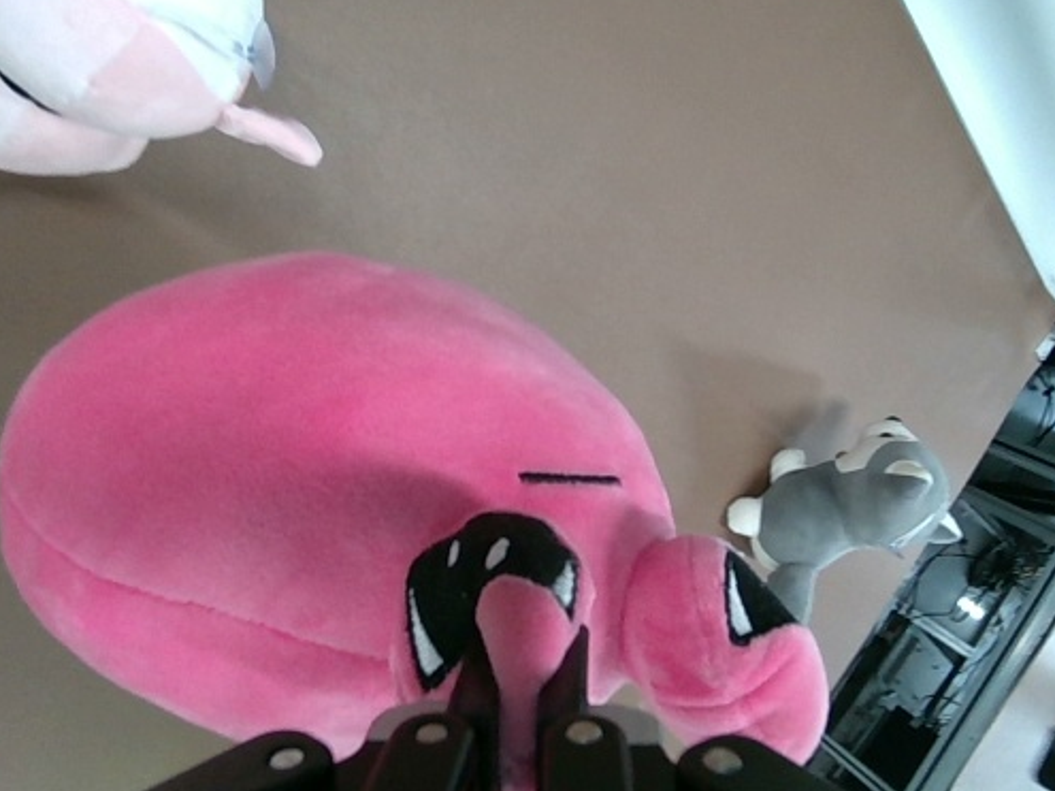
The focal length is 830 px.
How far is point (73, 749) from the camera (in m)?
0.52
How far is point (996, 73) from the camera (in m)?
0.86
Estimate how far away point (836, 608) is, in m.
1.00
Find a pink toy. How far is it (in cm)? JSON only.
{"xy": [290, 472], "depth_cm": 17.8}
